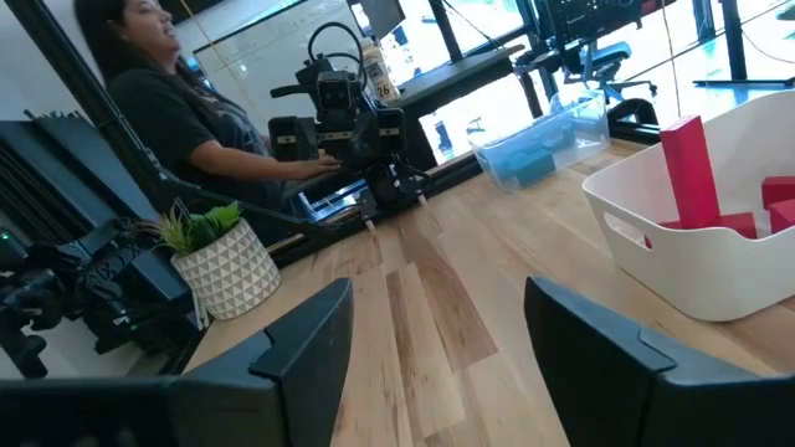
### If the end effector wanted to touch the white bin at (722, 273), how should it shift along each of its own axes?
18.9 cm right, then 6.1 cm down, then 12.9 cm forward

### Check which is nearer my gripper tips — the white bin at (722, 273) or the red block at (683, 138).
the white bin

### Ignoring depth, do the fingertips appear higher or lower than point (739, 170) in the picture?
lower

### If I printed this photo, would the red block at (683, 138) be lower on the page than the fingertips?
no

